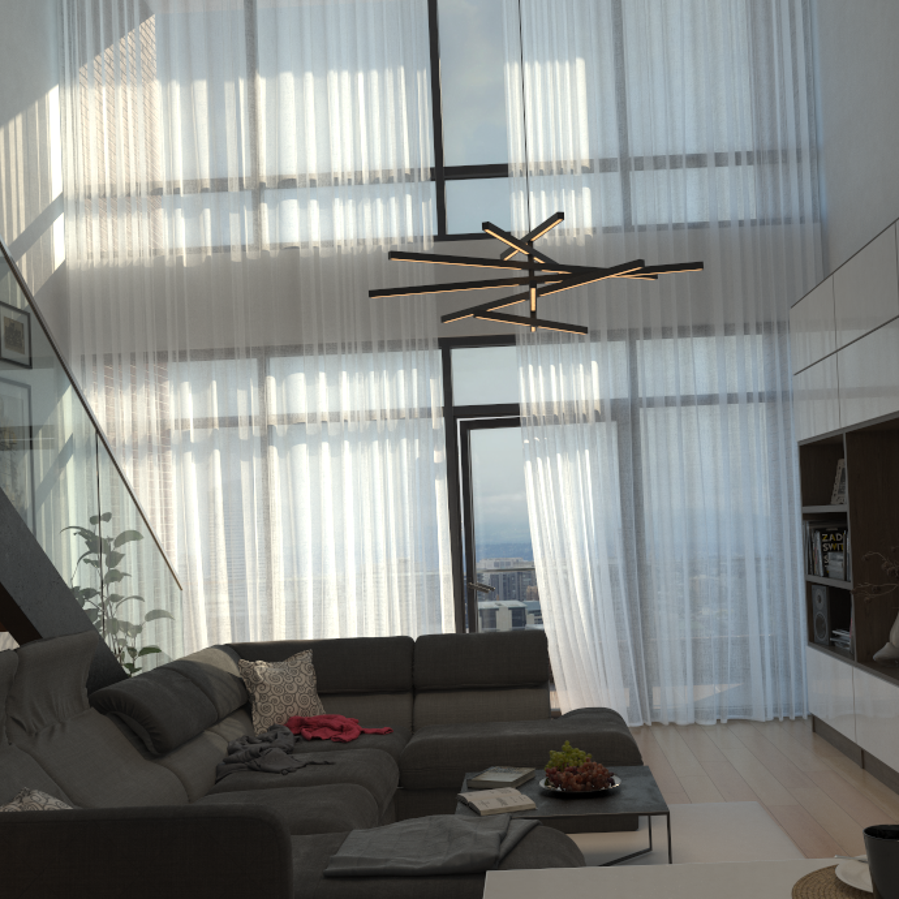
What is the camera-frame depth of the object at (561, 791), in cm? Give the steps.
Edges: (539, 788), (620, 784)
Real span parallel to the image plane ≈ 28.8 cm
Apparent span = sqrt((620 - 539)^2 + (788 - 784)^2) = 81 px
Focal length ≈ 1160 px
Depth = focal length * real span / apparent span = 1160 * 28.8 / 81 = 412.4 cm
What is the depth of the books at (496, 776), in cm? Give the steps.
Edges: (466, 779), (534, 775)
Real span parallel to the image plane ≈ 25.2 cm
Apparent span = sqrt((534 - 466)^2 + (779 - 775)^2) = 68 px
Depth = focal length * real span / apparent span = 1160 * 25.2 / 68 = 429.9 cm
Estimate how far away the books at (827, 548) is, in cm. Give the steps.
Edges: (828, 527), (828, 577)
Real span parallel to the image plane ≈ 28.5 cm
Apparent span = 577 - 527 = 50 px
Depth = focal length * real span / apparent span = 1160 * 28.5 / 50 = 661.2 cm
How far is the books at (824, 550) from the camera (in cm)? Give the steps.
Edges: (829, 528), (828, 576)
Real span parallel to the image plane ≈ 27.3 cm
Apparent span = sqrt((829 - 828)^2 + (576 - 528)^2) = 48 px
Depth = focal length * real span / apparent span = 1160 * 27.3 / 48 = 659.8 cm
